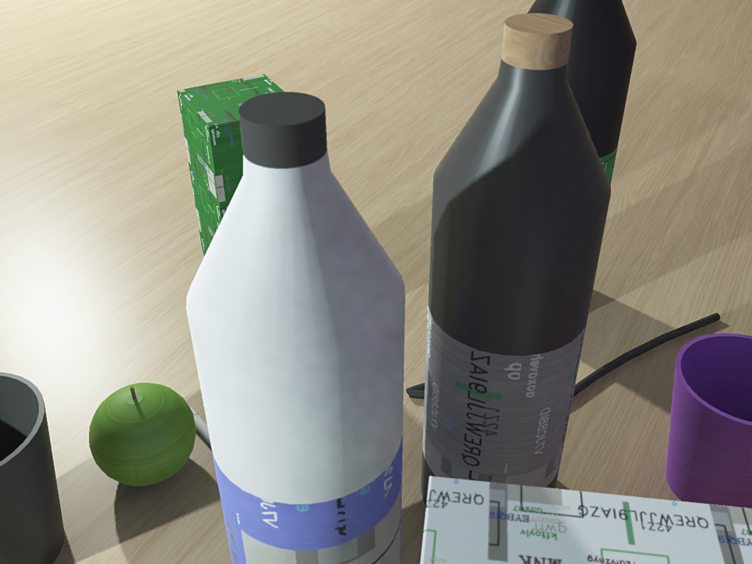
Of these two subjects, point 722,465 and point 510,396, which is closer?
point 510,396

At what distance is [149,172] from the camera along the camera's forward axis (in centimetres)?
90.9

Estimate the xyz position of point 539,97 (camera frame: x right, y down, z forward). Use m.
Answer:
(0.073, -0.082, 0.351)

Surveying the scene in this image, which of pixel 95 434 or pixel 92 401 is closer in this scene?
pixel 95 434

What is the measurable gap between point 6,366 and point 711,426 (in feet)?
1.719

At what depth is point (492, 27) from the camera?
133.8cm

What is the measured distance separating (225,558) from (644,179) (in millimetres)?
632

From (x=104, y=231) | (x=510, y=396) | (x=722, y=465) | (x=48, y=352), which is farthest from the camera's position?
(x=104, y=231)

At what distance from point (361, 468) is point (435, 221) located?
0.440 ft

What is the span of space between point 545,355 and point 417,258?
0.361 metres

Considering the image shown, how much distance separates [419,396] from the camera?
0.596 meters

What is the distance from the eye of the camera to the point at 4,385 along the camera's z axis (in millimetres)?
468

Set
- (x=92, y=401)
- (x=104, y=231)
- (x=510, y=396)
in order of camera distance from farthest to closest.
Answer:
(x=104, y=231)
(x=92, y=401)
(x=510, y=396)

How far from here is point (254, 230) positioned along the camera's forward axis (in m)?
0.279

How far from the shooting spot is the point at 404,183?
88.2cm

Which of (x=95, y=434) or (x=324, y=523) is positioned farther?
(x=95, y=434)

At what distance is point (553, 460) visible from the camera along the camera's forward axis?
46.8 centimetres

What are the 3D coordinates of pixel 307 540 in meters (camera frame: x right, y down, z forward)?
(-0.030, 0.112, 0.341)

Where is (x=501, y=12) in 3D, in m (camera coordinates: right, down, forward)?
(0.225, -0.481, 1.406)

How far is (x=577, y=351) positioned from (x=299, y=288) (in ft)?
0.666

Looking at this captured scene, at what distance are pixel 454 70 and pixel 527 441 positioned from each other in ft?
2.737

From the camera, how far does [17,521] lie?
437mm

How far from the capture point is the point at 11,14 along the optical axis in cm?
141.8
